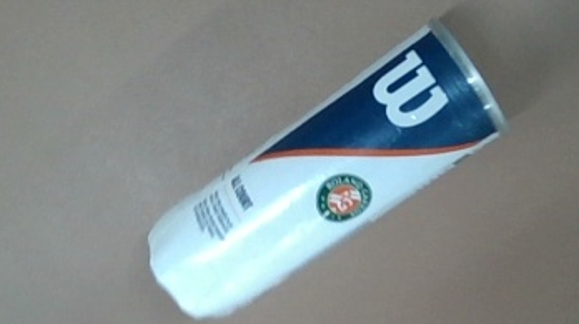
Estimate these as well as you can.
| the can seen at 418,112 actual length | 209 mm. |
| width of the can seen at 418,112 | 67 mm. |
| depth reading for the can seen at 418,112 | 332 mm. |
